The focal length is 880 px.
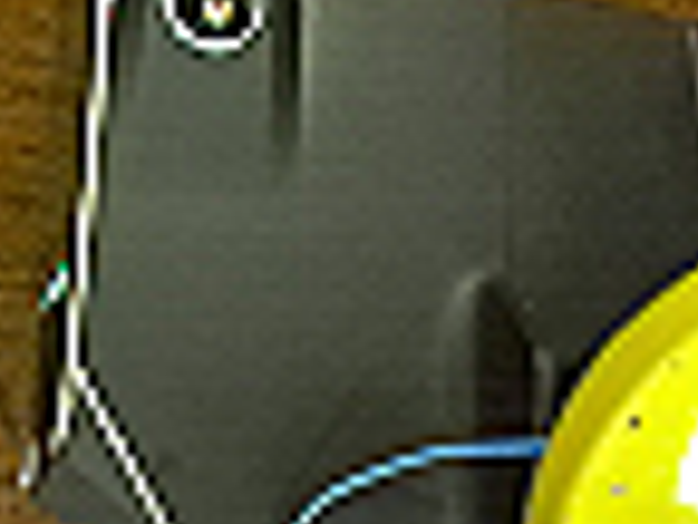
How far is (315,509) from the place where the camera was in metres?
0.421

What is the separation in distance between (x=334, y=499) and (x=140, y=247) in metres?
0.153

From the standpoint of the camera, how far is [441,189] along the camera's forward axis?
47.9 cm

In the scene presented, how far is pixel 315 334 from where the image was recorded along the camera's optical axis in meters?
0.442

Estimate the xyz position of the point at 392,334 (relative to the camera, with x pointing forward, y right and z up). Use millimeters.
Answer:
(452, 22, -37)

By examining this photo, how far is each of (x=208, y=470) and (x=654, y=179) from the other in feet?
1.135

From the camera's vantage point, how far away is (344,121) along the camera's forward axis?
0.471 metres

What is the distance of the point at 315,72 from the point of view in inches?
18.52

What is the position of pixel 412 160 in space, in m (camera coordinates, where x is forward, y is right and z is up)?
(0.477, 0.034, 0.056)

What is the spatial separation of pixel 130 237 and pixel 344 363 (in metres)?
0.121

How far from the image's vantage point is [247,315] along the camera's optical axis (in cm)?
43.6

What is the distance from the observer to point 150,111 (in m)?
0.441

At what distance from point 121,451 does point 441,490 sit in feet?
0.508

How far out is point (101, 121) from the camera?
16.98 inches

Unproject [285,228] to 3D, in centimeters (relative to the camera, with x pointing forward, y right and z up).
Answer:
(45.0, -3.2, 1.8)

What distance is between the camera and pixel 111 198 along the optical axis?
0.428 meters

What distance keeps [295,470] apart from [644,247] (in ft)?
0.899

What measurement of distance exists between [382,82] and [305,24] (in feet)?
0.173
